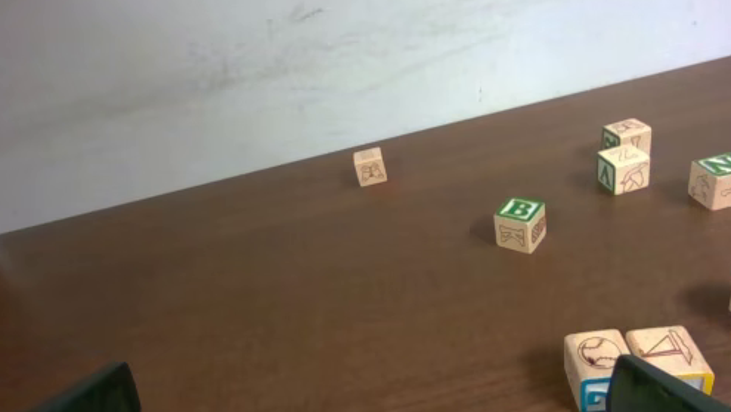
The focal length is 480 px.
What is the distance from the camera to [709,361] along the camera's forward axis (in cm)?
25.8

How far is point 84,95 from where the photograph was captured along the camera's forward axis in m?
0.59

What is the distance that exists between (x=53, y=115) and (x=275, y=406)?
0.50m

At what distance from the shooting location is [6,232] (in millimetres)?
671

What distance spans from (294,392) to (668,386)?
0.27 m

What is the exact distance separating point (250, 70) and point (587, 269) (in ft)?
1.42

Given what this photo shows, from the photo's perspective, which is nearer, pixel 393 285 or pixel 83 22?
pixel 393 285

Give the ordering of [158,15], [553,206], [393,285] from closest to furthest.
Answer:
[393,285] → [553,206] → [158,15]

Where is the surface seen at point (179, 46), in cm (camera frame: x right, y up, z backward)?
(-21.5, 18.5, -56.2)

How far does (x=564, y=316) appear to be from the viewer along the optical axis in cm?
31.0

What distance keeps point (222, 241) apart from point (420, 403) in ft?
0.98

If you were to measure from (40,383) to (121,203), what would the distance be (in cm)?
32.2

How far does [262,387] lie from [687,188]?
0.37 metres

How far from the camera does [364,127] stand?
2.030 feet

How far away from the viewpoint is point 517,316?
32.0 centimetres

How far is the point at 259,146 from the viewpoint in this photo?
62.6 centimetres

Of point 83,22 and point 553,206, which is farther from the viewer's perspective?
point 83,22

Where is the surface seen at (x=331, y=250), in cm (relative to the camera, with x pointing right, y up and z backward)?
(-3.1, -4.1, -44.2)

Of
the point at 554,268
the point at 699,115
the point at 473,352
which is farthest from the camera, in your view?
the point at 699,115

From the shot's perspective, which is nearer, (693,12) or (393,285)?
(393,285)

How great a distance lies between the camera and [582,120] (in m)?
0.54

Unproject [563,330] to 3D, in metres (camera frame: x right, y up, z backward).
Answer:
(0.127, -0.079, -0.301)

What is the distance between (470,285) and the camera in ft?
1.17
